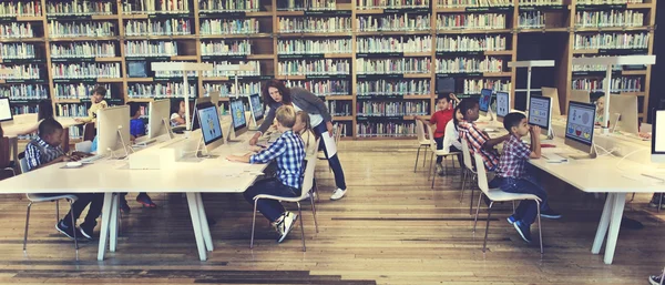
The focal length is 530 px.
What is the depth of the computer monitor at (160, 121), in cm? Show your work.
Edges: (159, 99), (159, 135)
Real size ≈ 33.3 cm
Size in the image = 135 - 99 = 36 px
Depth = focal length × real size / size in the image = 530 × 33.3 / 36 = 490.2 cm
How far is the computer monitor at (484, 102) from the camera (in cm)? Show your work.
Edges: (487, 88), (483, 112)
Real size ≈ 32.9 cm
Size in the image = √((487 - 483)² + (112 - 88)²) = 24 px
Depth = focal length × real size / size in the image = 530 × 32.9 / 24 = 726.5 cm
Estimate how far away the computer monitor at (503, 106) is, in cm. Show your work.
Edges: (502, 91), (502, 118)
Real size ≈ 33.1 cm
Size in the image = 118 - 91 = 27 px
Depth = focal length × real size / size in the image = 530 × 33.1 / 27 = 649.7 cm
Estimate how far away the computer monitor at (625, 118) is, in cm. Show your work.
Edges: (624, 94), (624, 132)
Real size ≈ 35.4 cm
Size in the image = 132 - 94 = 38 px
Depth = focal length × real size / size in the image = 530 × 35.4 / 38 = 493.7 cm
